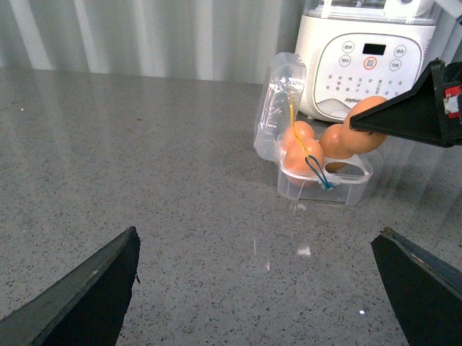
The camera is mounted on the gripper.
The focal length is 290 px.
How far forward, along the gripper's axis, is the white kitchen appliance from the tips of the jaws (mm)?

about 397 mm

Operator here: in the gripper camera, should I jog up or down to aim at the white kitchen appliance?

up

distance left right from fingers to the white kitchen appliance (mm)?

right by 191 mm

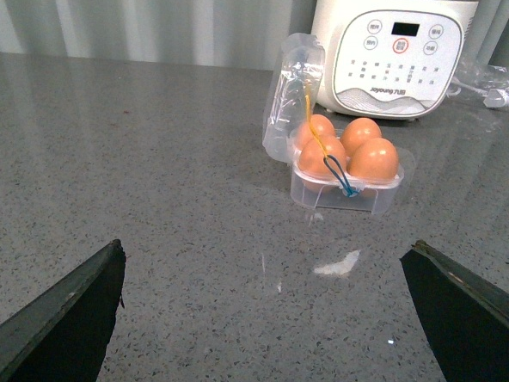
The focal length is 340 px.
How far forward, along the gripper's axis, is the white kitchen appliance from the tips of the jaws (mm)?

about 396 mm

Operator here: in the gripper camera, should I jog up or down to aim at the white kitchen appliance?

up

distance left right from fingers to the white kitchen appliance (mm)?

right by 193 mm

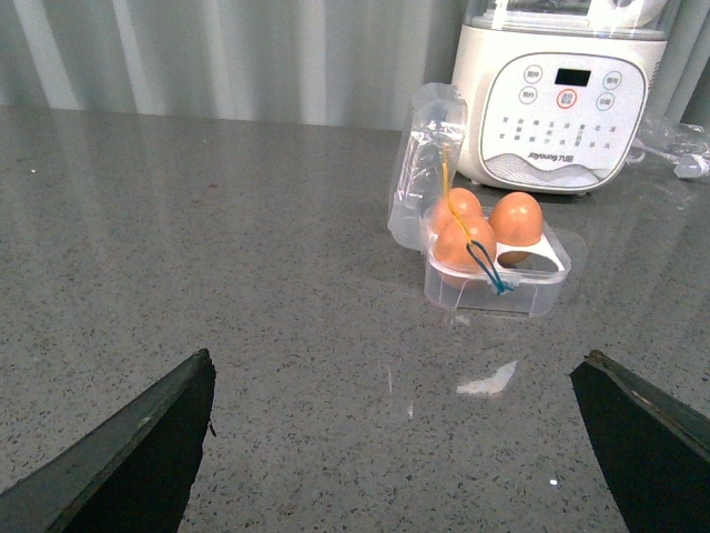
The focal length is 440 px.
How far forward, along the gripper's axis, is the white kitchen appliance from the tips of the jaws (mm)?

about 395 mm

Operator here: in the gripper camera, should I jog up or down to aim at the white kitchen appliance?

up

distance left right from fingers to the white kitchen appliance (mm)?

right by 188 mm

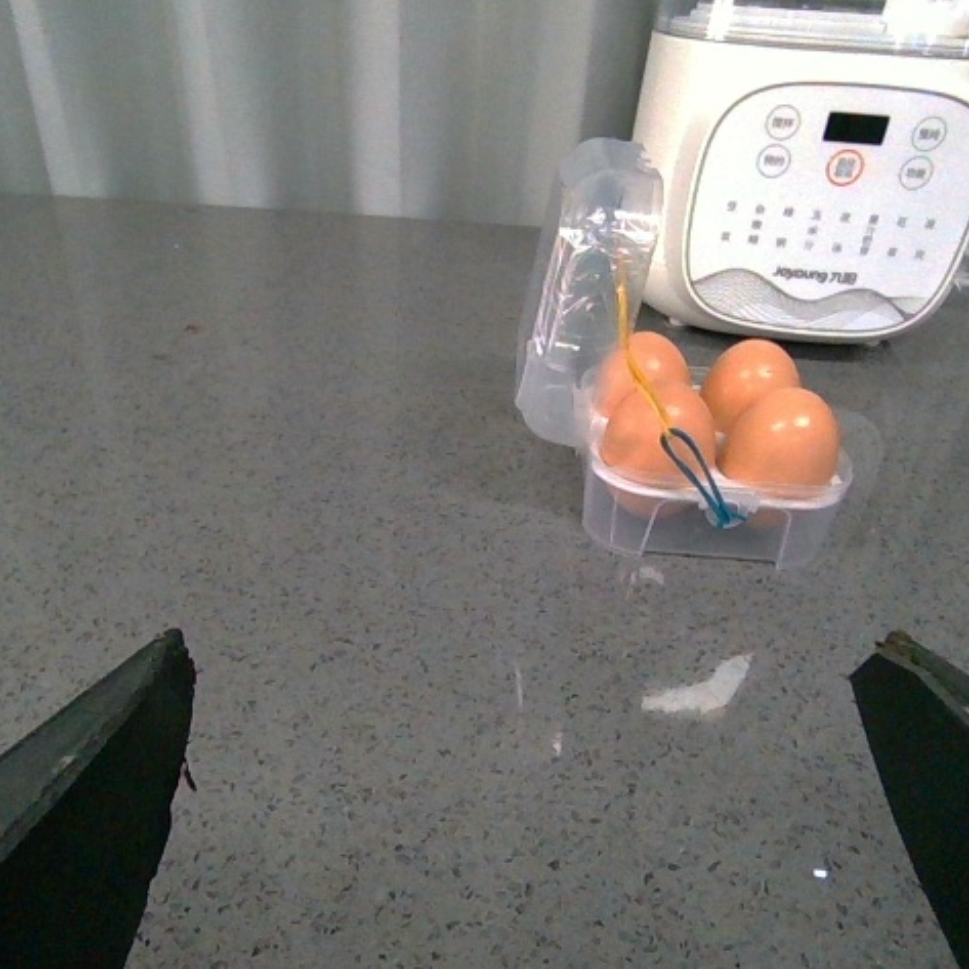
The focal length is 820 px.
How far forward, along the gripper's axis, is the white kitchen appliance from the tips of the jaws (mm)?

about 396 mm

Operator here: in the gripper camera, should I jog up or down to aim at the white kitchen appliance?

up

distance left right from fingers to the white kitchen appliance (mm)?

right by 188 mm

